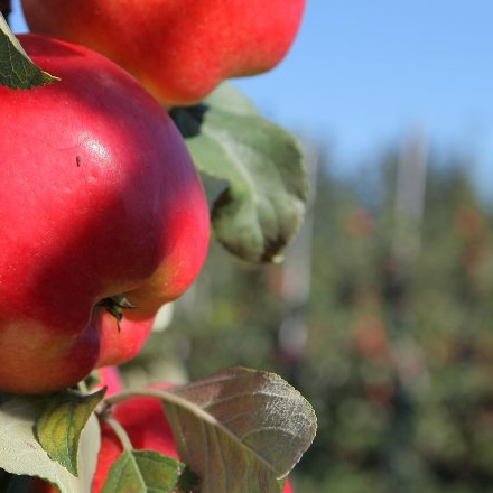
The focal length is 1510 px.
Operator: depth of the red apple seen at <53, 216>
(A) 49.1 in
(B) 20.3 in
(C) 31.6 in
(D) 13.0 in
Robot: D
